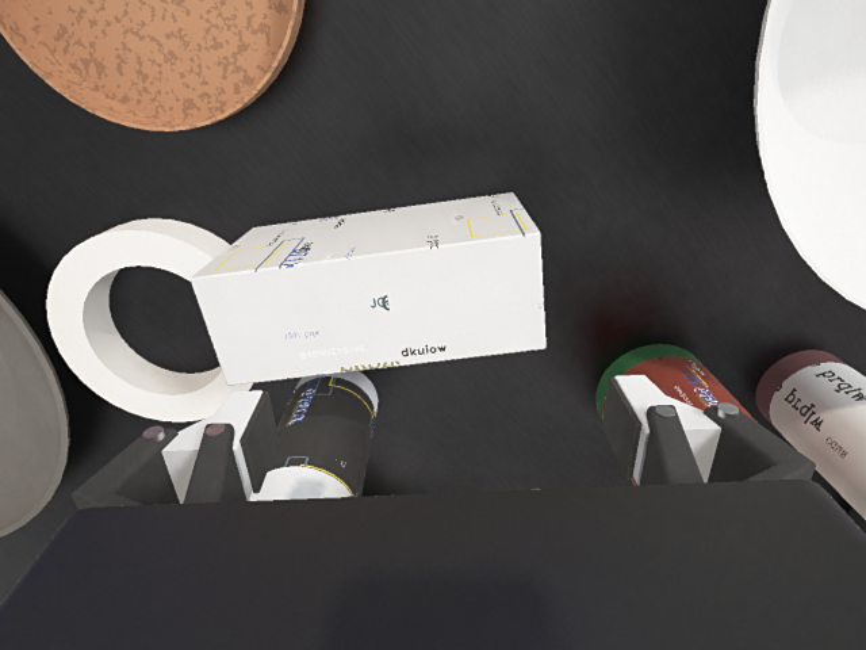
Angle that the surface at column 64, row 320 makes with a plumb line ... 90°
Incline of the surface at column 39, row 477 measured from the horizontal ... 29°
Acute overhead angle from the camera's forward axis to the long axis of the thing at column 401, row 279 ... 81°
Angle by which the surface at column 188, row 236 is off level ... 89°
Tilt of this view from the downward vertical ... 25°
